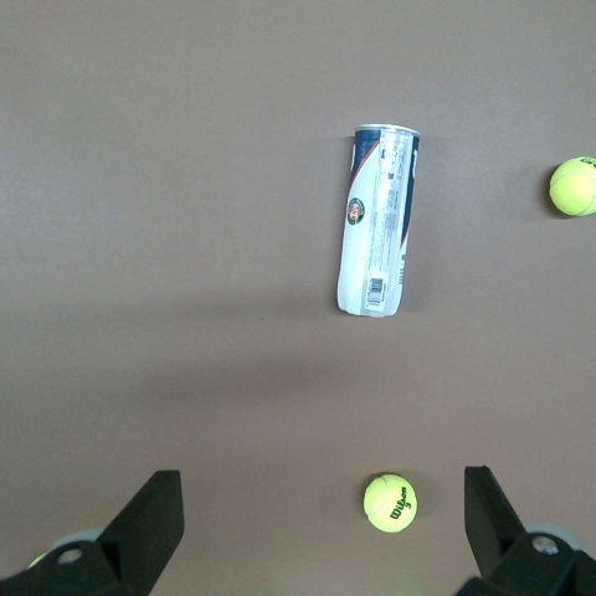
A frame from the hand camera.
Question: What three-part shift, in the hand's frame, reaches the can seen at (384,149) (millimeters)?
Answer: right: 44, up: 177, forward: 362

